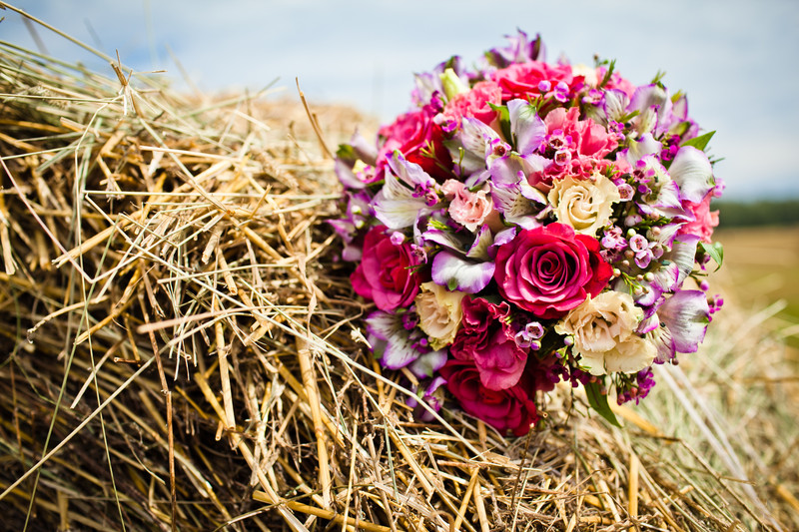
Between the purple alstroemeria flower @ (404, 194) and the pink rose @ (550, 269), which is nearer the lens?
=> The pink rose
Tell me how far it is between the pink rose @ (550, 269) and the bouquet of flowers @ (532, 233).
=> 24 millimetres
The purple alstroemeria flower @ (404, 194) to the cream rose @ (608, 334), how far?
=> 154 millimetres
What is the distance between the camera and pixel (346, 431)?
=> 334 millimetres
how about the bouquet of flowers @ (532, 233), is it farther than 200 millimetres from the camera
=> Yes
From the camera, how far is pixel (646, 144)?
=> 333 millimetres
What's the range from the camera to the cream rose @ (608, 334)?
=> 314 millimetres
